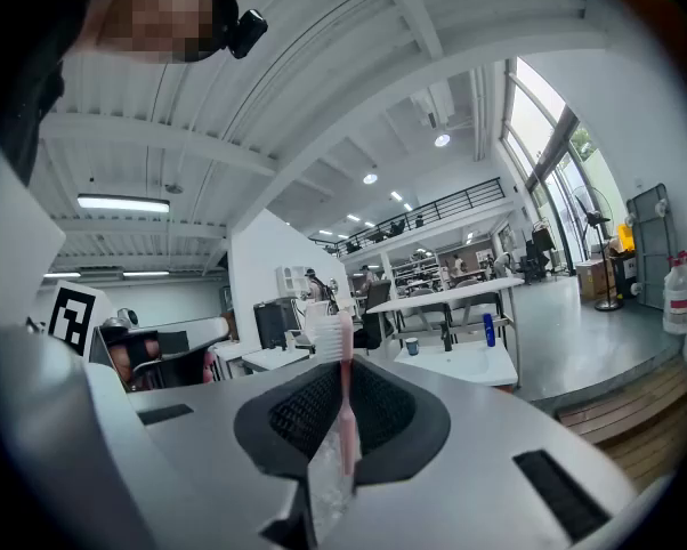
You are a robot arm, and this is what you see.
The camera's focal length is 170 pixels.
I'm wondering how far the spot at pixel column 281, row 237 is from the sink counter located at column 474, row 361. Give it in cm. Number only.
440
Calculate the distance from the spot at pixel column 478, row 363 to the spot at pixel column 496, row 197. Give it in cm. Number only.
638
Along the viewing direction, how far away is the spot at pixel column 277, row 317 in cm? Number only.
245
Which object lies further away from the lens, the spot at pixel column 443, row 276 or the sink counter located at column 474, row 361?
spot at pixel column 443, row 276
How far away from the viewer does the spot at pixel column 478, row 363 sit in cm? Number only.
60
